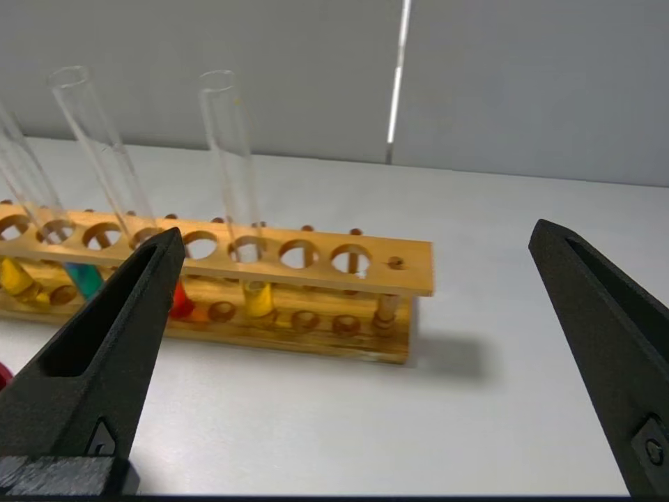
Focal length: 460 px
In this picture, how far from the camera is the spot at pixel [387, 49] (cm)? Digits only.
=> 36.8
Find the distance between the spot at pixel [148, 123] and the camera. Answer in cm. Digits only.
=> 45.5
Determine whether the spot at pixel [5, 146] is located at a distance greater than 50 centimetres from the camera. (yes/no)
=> no
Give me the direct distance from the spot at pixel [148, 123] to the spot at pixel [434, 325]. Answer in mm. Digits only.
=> 343
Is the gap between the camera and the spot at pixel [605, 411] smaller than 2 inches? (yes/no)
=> no
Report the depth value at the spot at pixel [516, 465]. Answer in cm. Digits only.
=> 26.8
